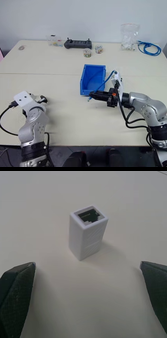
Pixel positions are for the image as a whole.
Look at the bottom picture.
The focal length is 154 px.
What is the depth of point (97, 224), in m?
0.090
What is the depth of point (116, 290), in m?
0.103
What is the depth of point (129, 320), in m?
0.089
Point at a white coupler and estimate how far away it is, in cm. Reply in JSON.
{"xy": [88, 233], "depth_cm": 9.2}
